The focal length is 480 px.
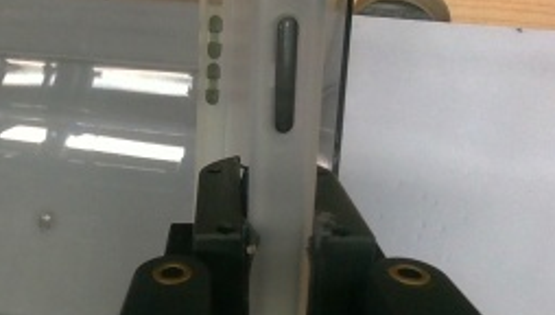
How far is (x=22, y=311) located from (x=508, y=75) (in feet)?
0.784

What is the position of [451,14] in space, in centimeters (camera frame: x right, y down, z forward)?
(8.9, -7.4, 26.2)

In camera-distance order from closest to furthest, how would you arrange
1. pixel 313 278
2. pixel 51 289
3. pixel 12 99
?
pixel 313 278 → pixel 51 289 → pixel 12 99

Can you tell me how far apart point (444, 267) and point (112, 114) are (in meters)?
0.161

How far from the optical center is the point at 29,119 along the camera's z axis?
0.218 meters

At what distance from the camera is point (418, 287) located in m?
0.072

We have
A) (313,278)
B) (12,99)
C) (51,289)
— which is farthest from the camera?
(12,99)

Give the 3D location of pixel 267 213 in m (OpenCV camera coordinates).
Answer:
(-0.002, 0.009, 0.078)

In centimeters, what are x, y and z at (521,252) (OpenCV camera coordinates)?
(9.7, 3.9, 20.5)

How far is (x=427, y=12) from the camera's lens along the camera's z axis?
0.262 m

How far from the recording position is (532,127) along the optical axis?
0.727 feet

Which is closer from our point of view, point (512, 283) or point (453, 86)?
point (512, 283)

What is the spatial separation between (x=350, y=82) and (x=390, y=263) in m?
0.158

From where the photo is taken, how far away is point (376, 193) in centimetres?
21.1

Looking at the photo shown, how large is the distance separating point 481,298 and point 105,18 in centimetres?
21.4

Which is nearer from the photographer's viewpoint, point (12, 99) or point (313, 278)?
point (313, 278)

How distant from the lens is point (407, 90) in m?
0.226

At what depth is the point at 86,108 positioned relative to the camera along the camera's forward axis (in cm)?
22.0

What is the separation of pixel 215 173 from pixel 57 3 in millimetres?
187

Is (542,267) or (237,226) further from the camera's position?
(542,267)

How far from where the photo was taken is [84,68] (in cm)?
22.6

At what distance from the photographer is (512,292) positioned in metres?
0.200

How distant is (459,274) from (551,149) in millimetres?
68
